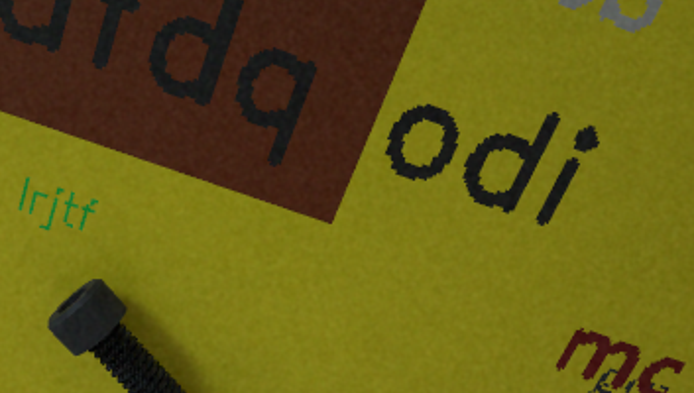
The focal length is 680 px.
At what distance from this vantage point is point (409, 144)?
0.151 m

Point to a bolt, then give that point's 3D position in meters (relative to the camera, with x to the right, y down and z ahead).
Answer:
(136, 368), at (-0.045, 0.036, 0.136)

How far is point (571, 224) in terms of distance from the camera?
0.162 meters

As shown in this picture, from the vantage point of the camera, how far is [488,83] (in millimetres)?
152

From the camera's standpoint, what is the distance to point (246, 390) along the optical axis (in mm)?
155

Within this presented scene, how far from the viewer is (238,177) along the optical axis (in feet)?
0.474
